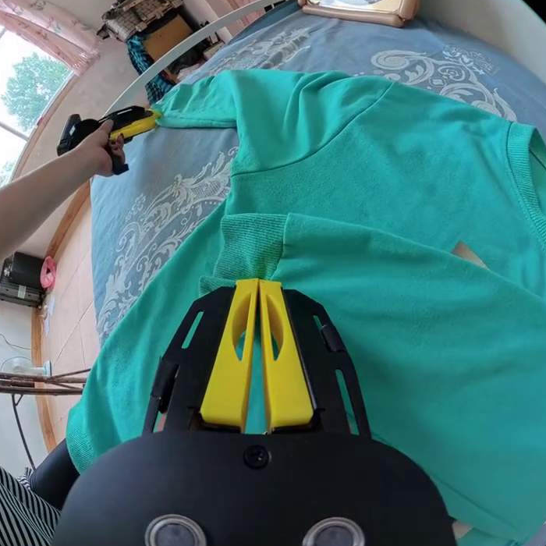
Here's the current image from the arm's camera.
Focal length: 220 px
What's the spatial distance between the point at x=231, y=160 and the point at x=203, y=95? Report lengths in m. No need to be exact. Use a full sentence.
The segment joining the point at x=231, y=160 and the point at x=203, y=95 has a length of 0.38 m.

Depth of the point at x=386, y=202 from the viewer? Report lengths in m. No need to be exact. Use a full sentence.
Seen from the camera, the point at x=386, y=202 lies at a depth of 0.26 m.

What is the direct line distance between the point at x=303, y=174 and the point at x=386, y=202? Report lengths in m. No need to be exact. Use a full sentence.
The actual distance between the point at x=303, y=174 and the point at x=386, y=202 is close to 0.13 m.

